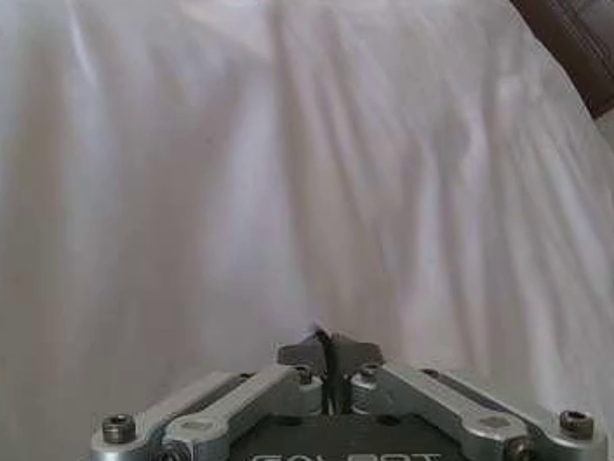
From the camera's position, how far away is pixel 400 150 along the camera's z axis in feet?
1.375

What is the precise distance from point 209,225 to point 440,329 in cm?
15.7

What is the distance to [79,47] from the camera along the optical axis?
0.218 m

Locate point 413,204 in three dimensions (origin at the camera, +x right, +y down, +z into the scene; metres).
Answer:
(0.060, -0.015, 0.392)

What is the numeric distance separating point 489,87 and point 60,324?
0.712 meters

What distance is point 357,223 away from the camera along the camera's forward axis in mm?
320

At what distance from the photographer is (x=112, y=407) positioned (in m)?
0.166

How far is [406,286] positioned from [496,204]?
22.0 cm

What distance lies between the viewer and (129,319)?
183 mm

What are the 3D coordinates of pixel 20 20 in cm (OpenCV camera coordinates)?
(-8.7, -6.4, 20.3)

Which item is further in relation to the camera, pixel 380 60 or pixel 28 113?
pixel 380 60

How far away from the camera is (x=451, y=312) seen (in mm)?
361

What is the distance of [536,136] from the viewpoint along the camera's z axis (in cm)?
82.5

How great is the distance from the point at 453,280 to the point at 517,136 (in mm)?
432

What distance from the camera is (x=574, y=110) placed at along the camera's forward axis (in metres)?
1.180

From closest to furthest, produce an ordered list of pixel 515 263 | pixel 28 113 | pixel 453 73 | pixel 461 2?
pixel 28 113, pixel 515 263, pixel 453 73, pixel 461 2

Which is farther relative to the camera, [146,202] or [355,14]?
[355,14]

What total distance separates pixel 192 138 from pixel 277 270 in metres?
0.056

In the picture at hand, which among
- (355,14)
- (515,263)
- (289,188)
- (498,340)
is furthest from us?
(355,14)

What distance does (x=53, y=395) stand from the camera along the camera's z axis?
0.151 m

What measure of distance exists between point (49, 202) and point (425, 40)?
22.33 inches

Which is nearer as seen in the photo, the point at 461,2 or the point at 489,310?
the point at 489,310

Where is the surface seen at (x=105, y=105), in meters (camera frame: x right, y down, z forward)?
(-0.064, -0.040, 0.213)
